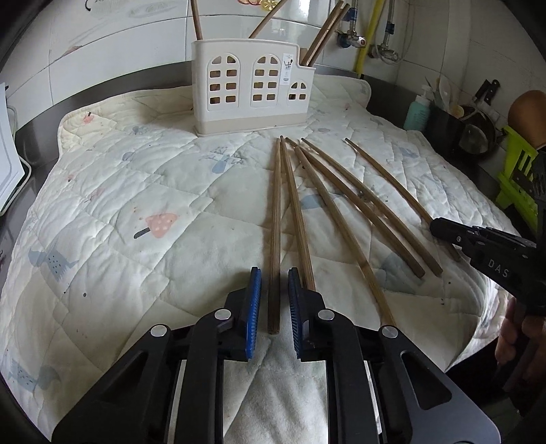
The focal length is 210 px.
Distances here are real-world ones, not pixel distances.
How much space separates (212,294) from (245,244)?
0.143 ft

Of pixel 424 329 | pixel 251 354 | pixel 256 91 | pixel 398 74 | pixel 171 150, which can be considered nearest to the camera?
pixel 251 354

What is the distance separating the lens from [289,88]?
0.917ft

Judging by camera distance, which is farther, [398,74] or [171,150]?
[398,74]

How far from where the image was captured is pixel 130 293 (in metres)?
0.105

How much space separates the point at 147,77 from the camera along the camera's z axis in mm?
280

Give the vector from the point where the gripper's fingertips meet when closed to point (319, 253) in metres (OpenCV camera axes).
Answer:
(0.032, -0.011, 0.015)

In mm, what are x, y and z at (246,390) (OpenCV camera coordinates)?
(-14, 84, 78)

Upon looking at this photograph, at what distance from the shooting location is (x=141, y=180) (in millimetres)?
187

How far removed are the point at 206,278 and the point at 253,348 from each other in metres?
0.065

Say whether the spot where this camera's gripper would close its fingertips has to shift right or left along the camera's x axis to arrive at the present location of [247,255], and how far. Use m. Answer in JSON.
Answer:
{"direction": "left", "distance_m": 0.018}

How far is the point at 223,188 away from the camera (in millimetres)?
188

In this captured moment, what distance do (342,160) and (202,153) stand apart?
17.4cm

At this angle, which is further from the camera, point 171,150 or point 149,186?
point 171,150

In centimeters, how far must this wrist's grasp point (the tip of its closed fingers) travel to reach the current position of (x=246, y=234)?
3.9

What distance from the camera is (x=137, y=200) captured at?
16.5cm

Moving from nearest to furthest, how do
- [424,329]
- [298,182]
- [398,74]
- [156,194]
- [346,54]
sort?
[424,329], [156,194], [298,182], [346,54], [398,74]

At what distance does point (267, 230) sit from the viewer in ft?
0.512

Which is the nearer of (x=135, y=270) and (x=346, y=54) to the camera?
(x=135, y=270)

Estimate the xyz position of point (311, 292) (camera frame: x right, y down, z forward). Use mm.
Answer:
(17, 33, 93)

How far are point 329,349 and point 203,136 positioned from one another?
29.4 centimetres

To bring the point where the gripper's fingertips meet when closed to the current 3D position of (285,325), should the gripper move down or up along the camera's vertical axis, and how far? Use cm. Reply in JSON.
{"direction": "down", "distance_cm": 2.4}

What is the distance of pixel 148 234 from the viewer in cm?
14.0

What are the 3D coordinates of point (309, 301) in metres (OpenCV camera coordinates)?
(0.015, 0.035, 0.086)

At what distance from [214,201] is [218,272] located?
0.228 ft

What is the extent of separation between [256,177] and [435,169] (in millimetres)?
323

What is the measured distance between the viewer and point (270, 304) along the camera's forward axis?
115mm
